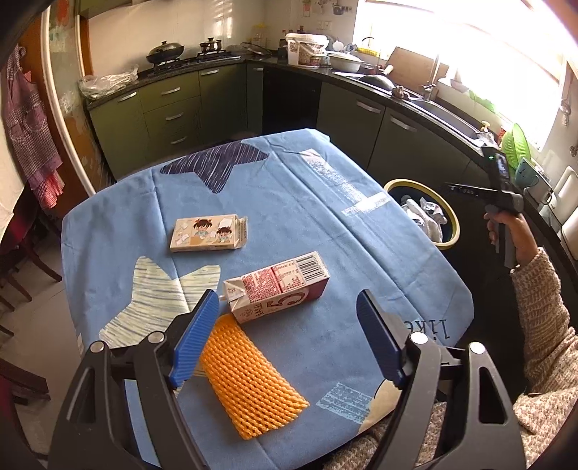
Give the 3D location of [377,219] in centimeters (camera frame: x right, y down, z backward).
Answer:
(16.0, -3.1, -37.1)

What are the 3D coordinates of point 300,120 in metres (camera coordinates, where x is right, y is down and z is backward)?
(0.084, -0.712, -1.237)

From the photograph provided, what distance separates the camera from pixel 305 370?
0.218 m

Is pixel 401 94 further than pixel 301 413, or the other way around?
pixel 401 94

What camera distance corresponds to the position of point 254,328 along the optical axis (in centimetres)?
24.6

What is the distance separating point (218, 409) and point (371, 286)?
252 mm

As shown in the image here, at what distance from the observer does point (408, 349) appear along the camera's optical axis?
0.232ft

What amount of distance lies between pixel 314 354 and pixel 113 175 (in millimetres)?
1950

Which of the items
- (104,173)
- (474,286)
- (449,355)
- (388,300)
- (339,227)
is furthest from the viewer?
(104,173)

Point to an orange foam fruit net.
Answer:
(249, 390)

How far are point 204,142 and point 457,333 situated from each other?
2016 millimetres

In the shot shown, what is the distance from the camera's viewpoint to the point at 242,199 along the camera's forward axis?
37.7 centimetres

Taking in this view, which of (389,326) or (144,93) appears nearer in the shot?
(389,326)

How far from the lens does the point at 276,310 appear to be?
0.258 m

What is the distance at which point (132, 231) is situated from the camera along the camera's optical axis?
0.316 meters

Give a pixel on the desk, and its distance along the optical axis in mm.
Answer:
(119, 202), 343 mm

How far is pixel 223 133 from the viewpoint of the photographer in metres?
1.764

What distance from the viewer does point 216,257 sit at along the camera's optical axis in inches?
11.94

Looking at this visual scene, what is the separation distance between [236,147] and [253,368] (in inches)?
16.43
